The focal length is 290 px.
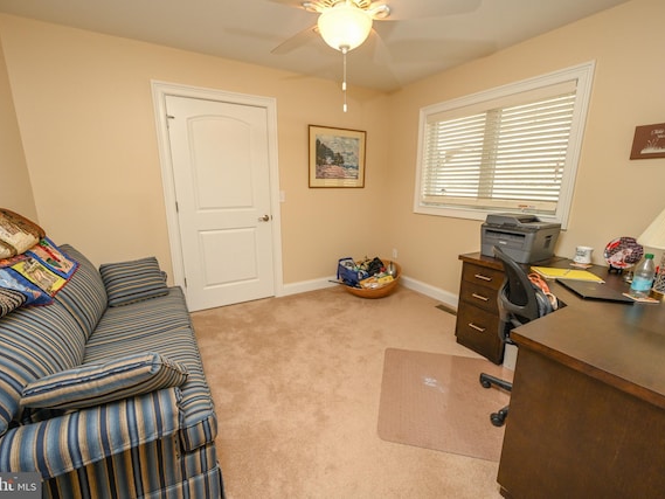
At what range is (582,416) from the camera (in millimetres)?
934

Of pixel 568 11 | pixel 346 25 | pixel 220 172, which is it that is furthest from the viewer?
pixel 220 172

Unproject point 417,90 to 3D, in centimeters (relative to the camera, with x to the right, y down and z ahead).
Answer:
(93, -172, 318)

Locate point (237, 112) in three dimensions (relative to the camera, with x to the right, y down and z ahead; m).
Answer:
(-0.89, -1.29, 2.79)

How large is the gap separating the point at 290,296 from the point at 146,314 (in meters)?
1.65

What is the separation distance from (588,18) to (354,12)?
1.76 meters

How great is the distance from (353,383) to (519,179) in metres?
2.12

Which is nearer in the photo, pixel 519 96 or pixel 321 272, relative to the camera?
pixel 519 96

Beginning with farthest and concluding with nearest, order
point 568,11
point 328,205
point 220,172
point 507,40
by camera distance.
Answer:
point 328,205, point 220,172, point 507,40, point 568,11

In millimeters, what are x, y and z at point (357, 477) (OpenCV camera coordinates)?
(110, 1012, 1309)

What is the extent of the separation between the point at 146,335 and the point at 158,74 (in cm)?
213

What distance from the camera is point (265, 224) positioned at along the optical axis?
3.14m

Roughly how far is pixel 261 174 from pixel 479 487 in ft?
9.29

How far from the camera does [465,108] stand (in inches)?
108

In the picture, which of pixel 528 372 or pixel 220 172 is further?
pixel 220 172

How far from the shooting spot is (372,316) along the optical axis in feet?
9.39

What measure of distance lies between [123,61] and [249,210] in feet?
4.96

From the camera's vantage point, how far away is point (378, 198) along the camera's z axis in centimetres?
379

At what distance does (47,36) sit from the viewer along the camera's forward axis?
210 cm

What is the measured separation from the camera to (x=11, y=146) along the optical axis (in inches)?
78.1

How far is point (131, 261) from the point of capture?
93.0 inches

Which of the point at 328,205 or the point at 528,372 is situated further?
the point at 328,205

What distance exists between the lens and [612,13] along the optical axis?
5.99ft
